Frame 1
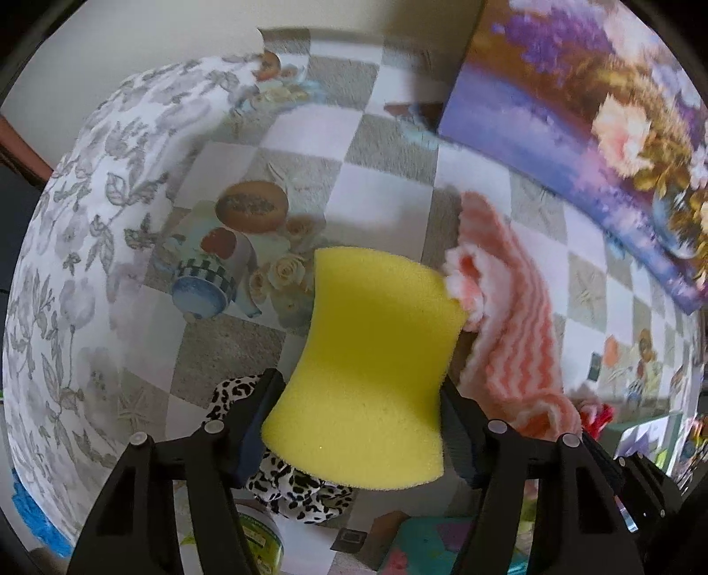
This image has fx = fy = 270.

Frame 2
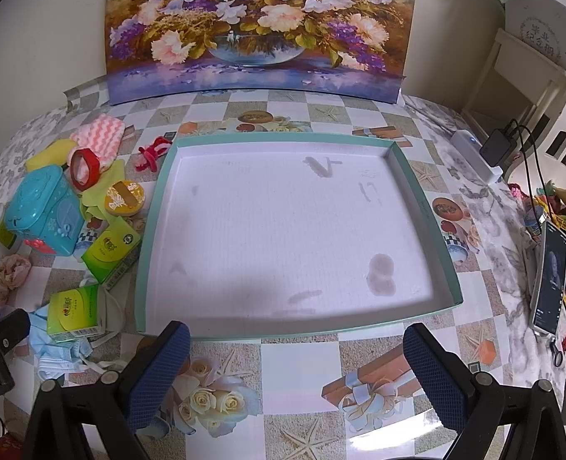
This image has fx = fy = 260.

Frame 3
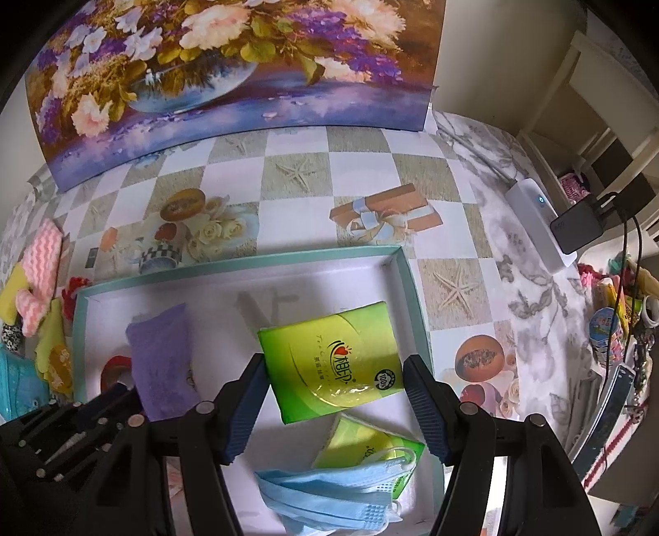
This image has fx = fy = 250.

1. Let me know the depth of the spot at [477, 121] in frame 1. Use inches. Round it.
Approx. 6 inches.
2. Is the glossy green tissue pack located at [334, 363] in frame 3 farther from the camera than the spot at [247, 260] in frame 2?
Nope.
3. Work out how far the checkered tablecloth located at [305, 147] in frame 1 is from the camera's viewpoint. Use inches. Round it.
Approx. 7 inches.
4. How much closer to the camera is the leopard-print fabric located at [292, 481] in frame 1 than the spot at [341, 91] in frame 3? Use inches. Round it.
4 inches.
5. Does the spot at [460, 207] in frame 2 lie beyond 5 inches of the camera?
Yep.
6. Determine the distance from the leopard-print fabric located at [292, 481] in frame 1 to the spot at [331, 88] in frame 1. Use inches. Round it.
Approx. 11 inches.
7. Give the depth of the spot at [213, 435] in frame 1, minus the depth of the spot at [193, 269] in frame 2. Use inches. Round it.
-6 inches.
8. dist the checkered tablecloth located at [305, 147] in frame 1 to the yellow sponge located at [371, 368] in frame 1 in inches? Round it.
Approx. 7 inches.
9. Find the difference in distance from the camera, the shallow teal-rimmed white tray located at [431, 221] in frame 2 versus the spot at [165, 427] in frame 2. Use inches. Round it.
Approx. 4 inches.
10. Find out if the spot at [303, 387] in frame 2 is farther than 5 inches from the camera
Yep.
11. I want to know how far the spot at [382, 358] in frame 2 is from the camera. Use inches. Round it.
Approx. 8 inches.
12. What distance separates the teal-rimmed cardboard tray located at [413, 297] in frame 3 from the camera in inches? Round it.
Approx. 7 inches.
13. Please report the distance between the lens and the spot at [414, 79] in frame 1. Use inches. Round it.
Approx. 7 inches.
